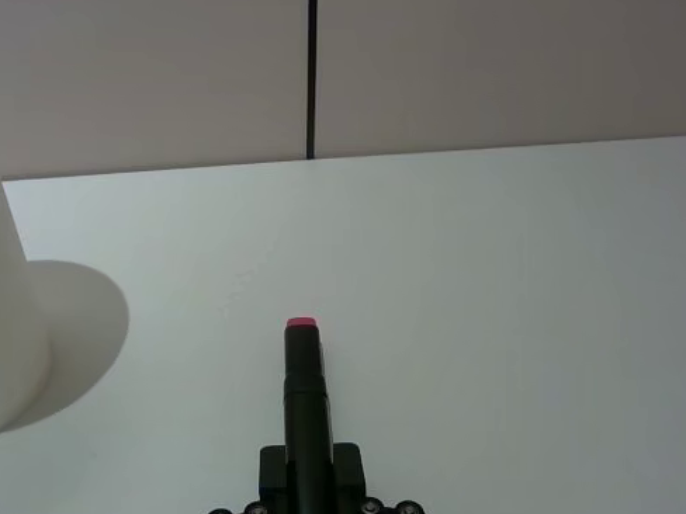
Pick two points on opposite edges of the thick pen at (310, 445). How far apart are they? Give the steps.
Physical size ≈ 1.3 cm
Edges: (286, 447), (331, 444)
Size in pixels = sqrt((331 - 286)^2 + (447 - 444)^2) = 45 px
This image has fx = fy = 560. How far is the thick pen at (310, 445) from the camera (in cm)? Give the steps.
Distance = focal length * physical size / size in pixels = 560 * 1.3 / 45 = 16.2 cm
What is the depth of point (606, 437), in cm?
21.6
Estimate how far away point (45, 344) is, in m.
0.218
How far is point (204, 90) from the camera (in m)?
0.287
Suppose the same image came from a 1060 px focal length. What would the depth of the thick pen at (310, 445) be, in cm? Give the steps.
Distance = focal length * physical size / size in pixels = 1060 * 1.3 / 45 = 30.6 cm
